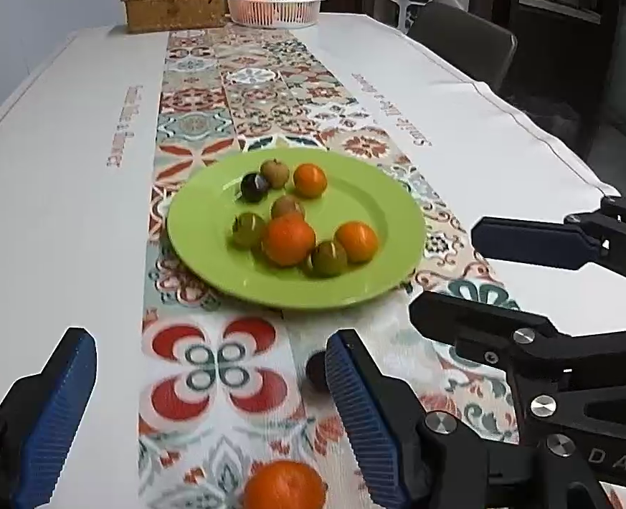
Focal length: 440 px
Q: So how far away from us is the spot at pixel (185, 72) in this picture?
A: roughly 70.3 centimetres
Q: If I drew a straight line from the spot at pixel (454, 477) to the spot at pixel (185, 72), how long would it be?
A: roughly 76.7 centimetres
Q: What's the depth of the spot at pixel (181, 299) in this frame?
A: roughly 31.2 centimetres
